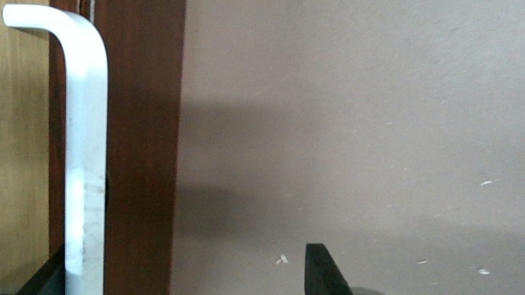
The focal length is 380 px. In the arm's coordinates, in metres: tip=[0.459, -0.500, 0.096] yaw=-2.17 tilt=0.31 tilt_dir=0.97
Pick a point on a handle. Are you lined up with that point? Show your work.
Handle: pixel (81, 42)
Where the gripper would land: (251, 195)
Error right in the image ≈ -0.017 m
Error up in the image ≈ 0.092 m
Image right, in the arm's axes = (cos(yaw), sin(yaw)) = (cos(-2.17), sin(-2.17)) = (-0.564, -0.826)
Image up, in the arm's axes = (-sin(yaw), cos(yaw)) = (0.826, -0.564)
Move = error right · image right + error up · image up = -0.017 · (-0.564, -0.826) + 0.092 · (0.826, -0.564) = (0.086, -0.038) m
Target = tip + move = (0.459, -0.500) + (0.086, -0.038) = (0.545, -0.538) m
Distance to move = √(0.086² + (-0.038)²) = 0.094 m
Lined up (within 0.02 m)? 0.094 ≥ 0.02, so no
